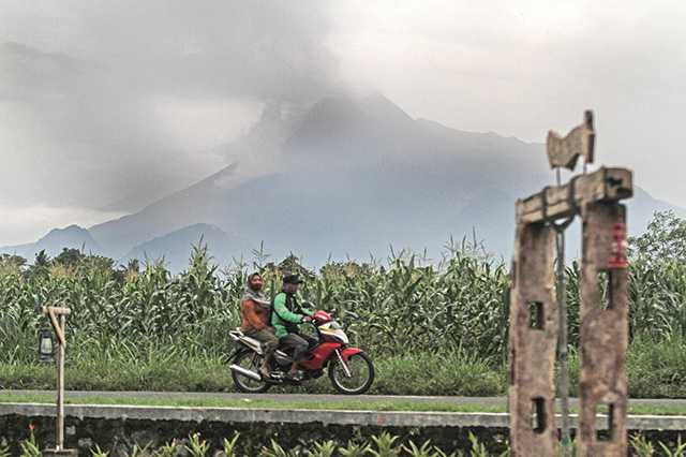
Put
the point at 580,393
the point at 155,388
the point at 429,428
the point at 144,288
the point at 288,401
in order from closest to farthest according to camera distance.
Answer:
the point at 580,393 → the point at 429,428 → the point at 288,401 → the point at 155,388 → the point at 144,288

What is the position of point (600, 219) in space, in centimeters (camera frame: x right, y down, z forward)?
(142, -5, 638)

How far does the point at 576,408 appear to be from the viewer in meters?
13.9

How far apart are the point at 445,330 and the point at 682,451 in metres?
7.29

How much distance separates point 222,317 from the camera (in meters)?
19.8

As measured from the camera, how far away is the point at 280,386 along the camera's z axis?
17484 mm

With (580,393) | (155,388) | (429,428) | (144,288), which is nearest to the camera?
(580,393)

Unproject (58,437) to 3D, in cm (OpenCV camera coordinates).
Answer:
(-312, 229, 1274)

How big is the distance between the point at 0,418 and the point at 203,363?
5.53 metres

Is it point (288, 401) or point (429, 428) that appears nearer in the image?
point (429, 428)

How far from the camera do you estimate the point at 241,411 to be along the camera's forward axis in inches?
504

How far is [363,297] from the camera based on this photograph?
64.7 ft

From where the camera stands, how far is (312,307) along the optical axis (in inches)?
744

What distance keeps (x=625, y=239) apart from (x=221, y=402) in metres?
8.62

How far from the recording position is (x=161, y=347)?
787 inches

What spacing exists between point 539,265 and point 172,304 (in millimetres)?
13829

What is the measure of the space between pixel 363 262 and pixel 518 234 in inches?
531

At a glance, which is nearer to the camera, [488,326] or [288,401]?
[288,401]

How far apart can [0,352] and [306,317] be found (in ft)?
22.7

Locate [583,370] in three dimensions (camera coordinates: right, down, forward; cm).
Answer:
(132, 78, 638)

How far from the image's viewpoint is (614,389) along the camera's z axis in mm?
6391

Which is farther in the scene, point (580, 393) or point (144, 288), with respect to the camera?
point (144, 288)

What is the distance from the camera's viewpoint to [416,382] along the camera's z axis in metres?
16.9
